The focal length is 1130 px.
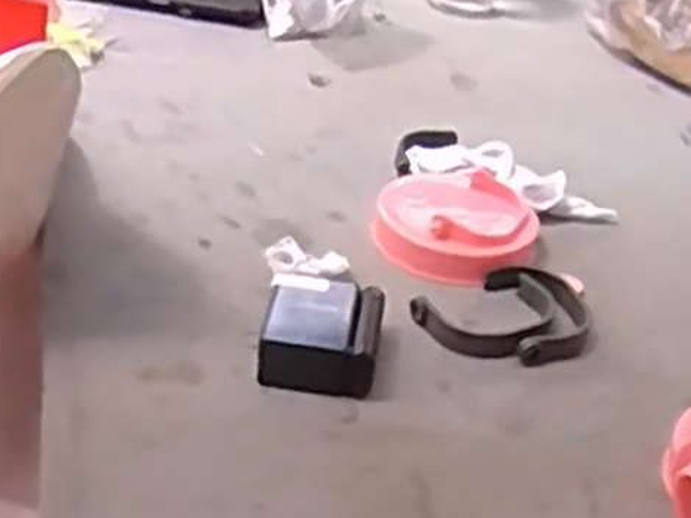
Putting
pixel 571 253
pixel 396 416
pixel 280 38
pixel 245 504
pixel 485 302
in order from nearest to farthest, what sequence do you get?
1. pixel 245 504
2. pixel 396 416
3. pixel 485 302
4. pixel 571 253
5. pixel 280 38

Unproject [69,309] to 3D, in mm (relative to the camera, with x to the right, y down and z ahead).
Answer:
(-137, 26, 572)

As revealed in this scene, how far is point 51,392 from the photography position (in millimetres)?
520

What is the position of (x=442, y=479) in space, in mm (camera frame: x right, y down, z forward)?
(43, 98, 494)

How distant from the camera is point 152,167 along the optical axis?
2.325 ft

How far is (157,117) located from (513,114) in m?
0.26

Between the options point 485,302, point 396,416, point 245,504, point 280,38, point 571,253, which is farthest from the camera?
point 280,38

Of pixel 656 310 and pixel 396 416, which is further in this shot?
pixel 656 310

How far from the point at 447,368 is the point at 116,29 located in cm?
44.5

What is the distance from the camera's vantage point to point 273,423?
0.51m

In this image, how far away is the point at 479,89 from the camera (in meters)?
0.86

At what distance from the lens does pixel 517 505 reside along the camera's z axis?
484mm

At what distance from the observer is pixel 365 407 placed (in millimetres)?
526

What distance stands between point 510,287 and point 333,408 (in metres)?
0.15

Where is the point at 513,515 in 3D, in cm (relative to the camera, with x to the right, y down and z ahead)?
(7.2, 11.1, 47.8)

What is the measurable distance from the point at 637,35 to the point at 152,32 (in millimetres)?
385

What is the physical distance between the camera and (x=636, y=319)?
621 millimetres

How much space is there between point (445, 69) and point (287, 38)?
0.410 ft

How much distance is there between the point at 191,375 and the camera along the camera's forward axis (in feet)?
1.75

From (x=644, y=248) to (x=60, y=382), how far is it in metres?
0.37

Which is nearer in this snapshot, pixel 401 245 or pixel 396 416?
pixel 396 416

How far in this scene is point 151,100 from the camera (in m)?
0.79

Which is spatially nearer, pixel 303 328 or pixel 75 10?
pixel 303 328
